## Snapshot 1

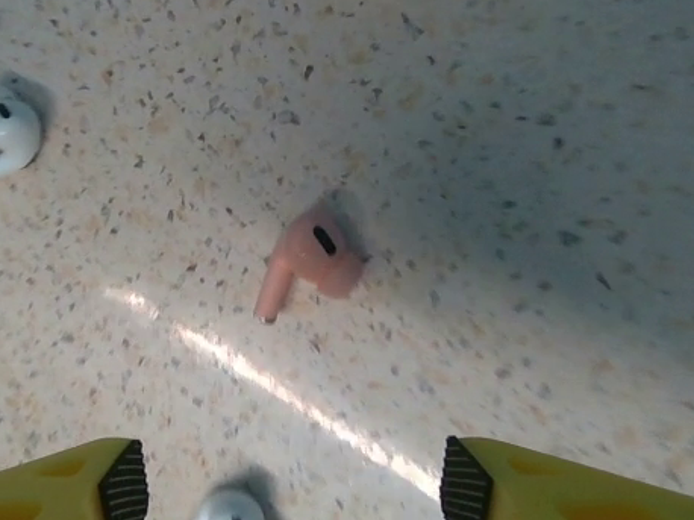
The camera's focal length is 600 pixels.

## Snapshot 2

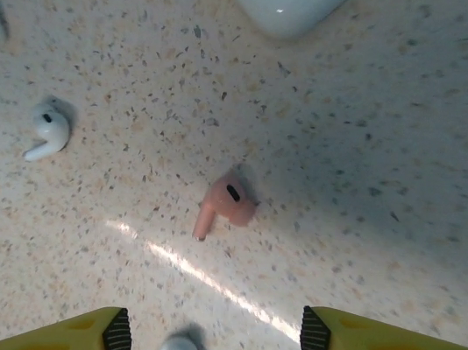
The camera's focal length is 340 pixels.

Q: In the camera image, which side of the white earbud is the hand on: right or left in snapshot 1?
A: Right
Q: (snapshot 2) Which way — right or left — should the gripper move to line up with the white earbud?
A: Left
